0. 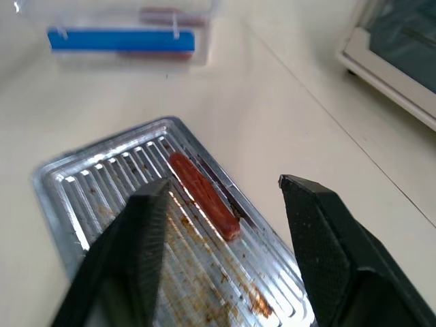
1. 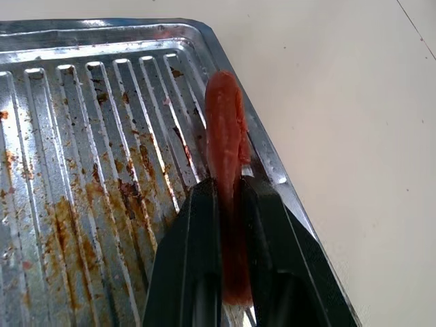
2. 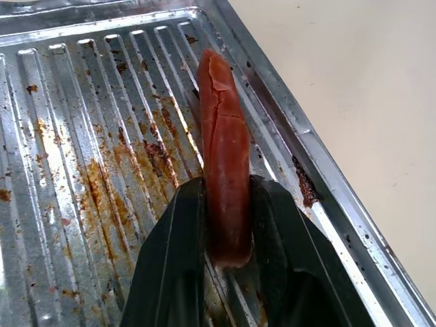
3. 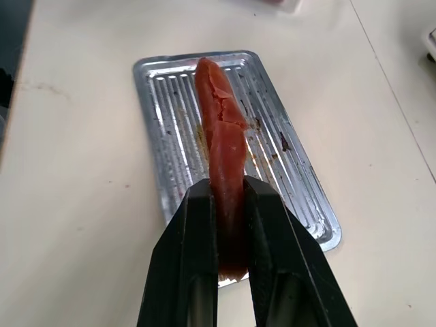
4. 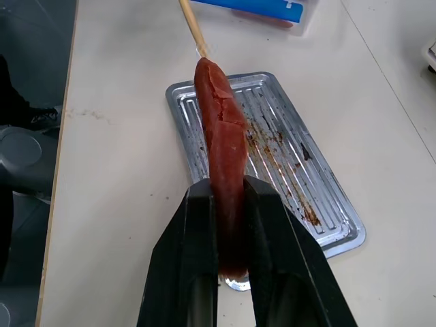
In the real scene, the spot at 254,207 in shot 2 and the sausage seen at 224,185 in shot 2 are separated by 1.2 centimetres, point to point.
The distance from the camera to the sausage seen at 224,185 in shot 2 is 8.9 centimetres.
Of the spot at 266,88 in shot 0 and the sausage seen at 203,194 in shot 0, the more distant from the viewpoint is the spot at 266,88 in shot 0.
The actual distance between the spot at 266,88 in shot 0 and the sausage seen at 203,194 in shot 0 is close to 15.8 centimetres.
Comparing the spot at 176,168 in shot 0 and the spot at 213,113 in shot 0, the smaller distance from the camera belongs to the spot at 176,168 in shot 0.
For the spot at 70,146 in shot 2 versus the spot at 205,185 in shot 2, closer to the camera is the spot at 205,185 in shot 2.
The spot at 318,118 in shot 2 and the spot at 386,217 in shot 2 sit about 5.4 centimetres from each other.
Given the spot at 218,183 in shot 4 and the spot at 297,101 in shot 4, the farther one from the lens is the spot at 297,101 in shot 4.
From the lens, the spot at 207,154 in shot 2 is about 9.6 centimetres away.
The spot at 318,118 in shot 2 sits 13.2 centimetres from the camera.
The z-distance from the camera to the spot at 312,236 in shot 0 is 7.4 centimetres.
